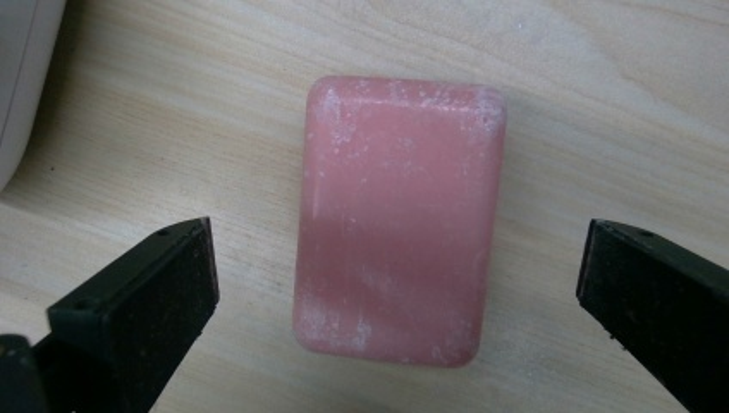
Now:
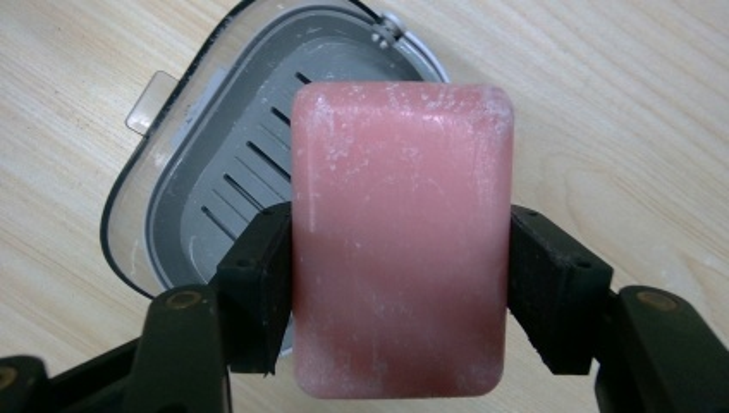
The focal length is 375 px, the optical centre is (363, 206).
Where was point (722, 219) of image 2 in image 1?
out of view
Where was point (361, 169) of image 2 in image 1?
moved
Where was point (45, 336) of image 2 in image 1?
out of view
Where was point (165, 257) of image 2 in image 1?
out of view
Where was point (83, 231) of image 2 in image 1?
out of view
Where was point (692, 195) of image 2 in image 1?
out of view
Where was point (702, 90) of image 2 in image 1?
out of view
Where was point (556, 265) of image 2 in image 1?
on the gripper
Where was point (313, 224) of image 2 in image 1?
moved
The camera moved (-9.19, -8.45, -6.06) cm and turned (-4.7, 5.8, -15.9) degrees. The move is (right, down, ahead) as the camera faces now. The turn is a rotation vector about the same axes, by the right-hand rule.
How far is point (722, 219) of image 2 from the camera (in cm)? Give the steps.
Match in image 1: out of view, so can't triangulate
Depth ≈ 17.4 cm
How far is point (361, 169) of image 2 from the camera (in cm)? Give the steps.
Match in image 1: it moved, so can't triangulate
Depth ≈ 7.6 cm
